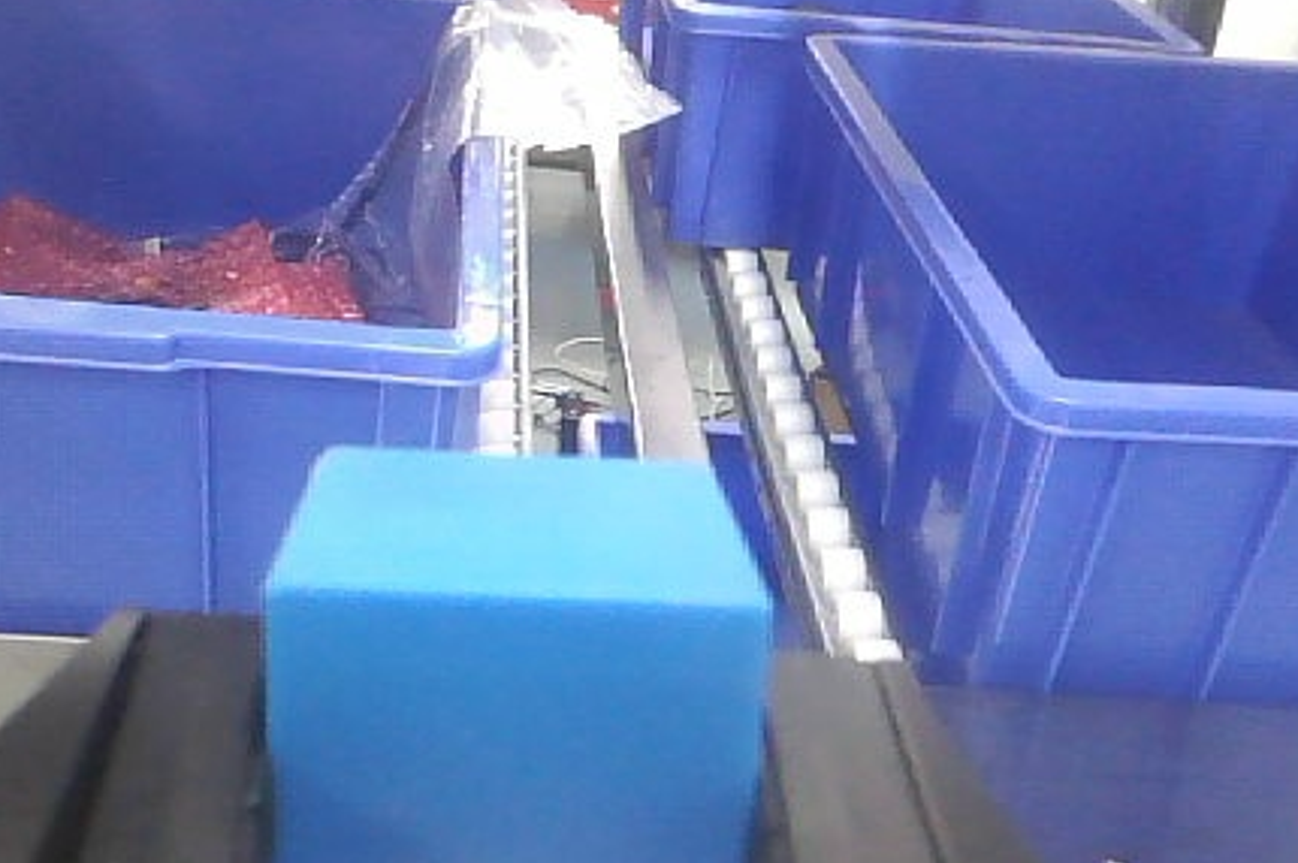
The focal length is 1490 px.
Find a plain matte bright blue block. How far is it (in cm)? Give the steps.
Location: (514, 764)
Endpoints: (266, 733), (760, 749)
Apparent span = √((760 - 266)² + (749 - 733)²) = 494 px
Physical span ≈ 3.3 cm
Depth = focal length · physical span / apparent span = 1490 · 3.3 / 494 = 10.0 cm
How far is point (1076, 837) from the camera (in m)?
0.531
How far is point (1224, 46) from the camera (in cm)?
130.7
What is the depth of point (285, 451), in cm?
56.1
